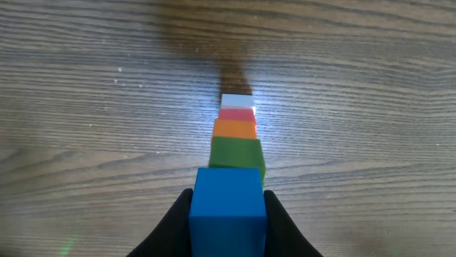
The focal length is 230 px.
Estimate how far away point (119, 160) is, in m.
0.227
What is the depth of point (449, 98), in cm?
19.5
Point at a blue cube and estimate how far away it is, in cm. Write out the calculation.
Pixel: (226, 217)
Edge pixels: (189, 212), (265, 212)
Size in pixels = 265 - 189 = 76 px
Physical size: about 2.5 cm
Distance from the camera = focal length * physical size / size in pixels = 230 * 2.5 / 76 = 7.6 cm
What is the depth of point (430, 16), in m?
0.169
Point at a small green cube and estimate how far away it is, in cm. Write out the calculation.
Pixel: (236, 153)
Edge pixels: (211, 153), (264, 161)
Size in pixels = sqrt((264 - 211)^2 + (161 - 153)^2) = 54 px
Physical size: about 2.8 cm
Distance from the camera = focal length * physical size / size in pixels = 230 * 2.8 / 54 = 11.9 cm
